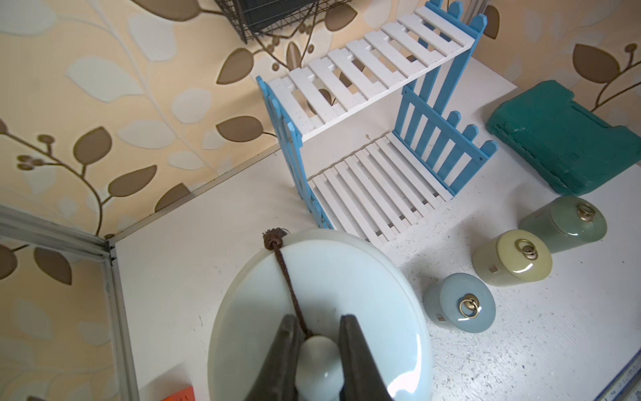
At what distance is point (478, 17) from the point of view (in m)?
0.296

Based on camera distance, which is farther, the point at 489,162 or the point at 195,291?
the point at 489,162

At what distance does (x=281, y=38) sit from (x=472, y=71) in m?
0.577

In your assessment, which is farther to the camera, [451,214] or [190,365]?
[451,214]

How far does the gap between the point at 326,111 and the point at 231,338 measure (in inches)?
9.28

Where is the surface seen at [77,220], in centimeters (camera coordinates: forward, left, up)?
(47.6, 51.9, -4.2)

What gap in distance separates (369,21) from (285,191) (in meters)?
0.425

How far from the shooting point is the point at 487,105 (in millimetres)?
605

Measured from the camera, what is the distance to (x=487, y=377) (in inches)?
14.43

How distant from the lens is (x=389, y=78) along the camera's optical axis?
284mm

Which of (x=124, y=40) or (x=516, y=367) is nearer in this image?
(x=124, y=40)

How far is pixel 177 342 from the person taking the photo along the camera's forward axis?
42.6 centimetres

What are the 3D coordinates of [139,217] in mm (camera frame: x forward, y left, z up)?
(554, 448, -42)

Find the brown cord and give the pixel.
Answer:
(288, 281)

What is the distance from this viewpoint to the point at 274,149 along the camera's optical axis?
613 millimetres

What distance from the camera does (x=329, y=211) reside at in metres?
0.508

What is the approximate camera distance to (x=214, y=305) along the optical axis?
17.66 inches

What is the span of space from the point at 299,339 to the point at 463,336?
43.4 cm
